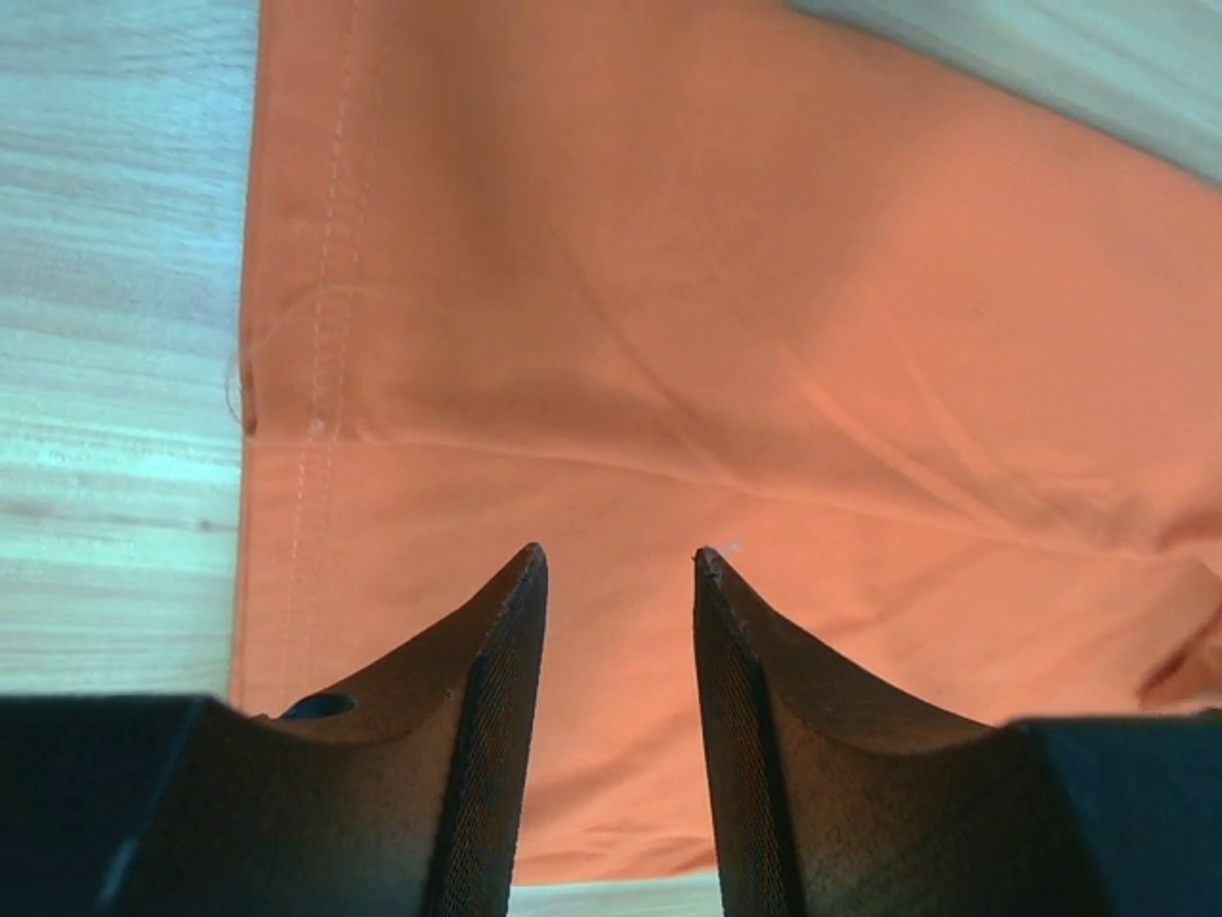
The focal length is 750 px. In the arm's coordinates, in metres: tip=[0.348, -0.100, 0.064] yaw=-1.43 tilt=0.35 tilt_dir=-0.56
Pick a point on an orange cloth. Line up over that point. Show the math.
Orange cloth: pixel (625, 285)
Going straight down, the gripper lands at: (572, 427)
Gap right in the image: about 0.013 m
Gap up in the image: about 0.037 m
Image right, in the arm's axes = (cos(yaw), sin(yaw)) = (cos(-1.43), sin(-1.43)) = (0.140, -0.990)
Image up, in the arm's axes = (-sin(yaw), cos(yaw)) = (0.990, 0.140)
Move = gap right * image right + gap up * image up = 0.013 * (0.140, -0.990) + 0.037 * (0.990, 0.140) = (0.038, -0.008) m
Goal = tip + move = (0.348, -0.100) + (0.038, -0.008) = (0.386, -0.108) m
Length of the move = sqrt(0.038^2 + (-0.008)^2) = 0.039 m
Lined up before the move (within 0.02 m)? 0.039 >= 0.02, so no
